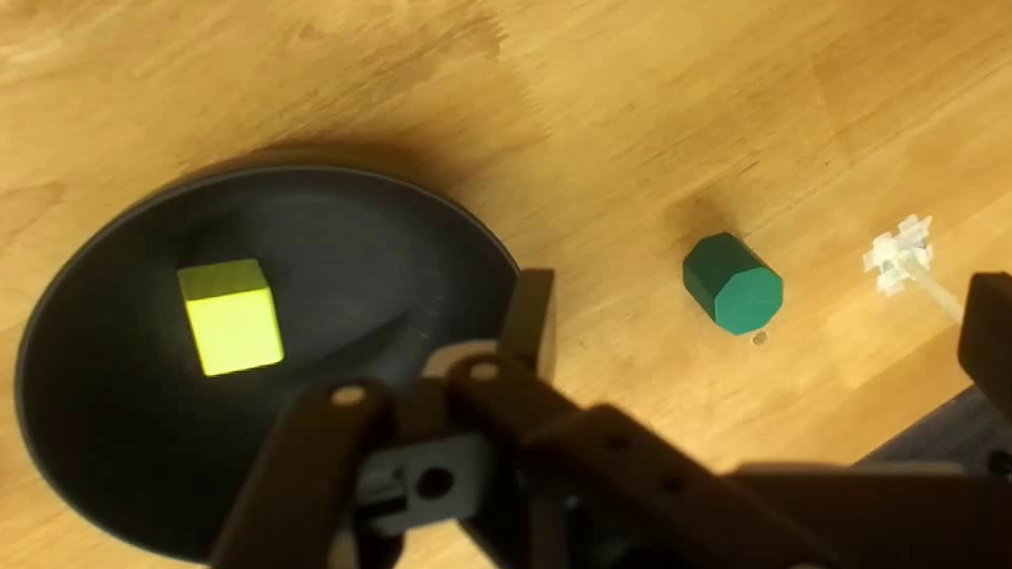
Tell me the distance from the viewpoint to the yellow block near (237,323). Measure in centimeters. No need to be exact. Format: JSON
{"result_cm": 29}
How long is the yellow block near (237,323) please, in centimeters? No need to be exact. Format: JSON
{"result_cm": 4}
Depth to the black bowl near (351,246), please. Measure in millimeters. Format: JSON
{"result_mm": 324}
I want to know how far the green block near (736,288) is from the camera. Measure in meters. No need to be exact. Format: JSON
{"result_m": 0.37}
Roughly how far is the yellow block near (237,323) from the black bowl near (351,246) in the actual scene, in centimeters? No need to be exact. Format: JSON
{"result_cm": 5}
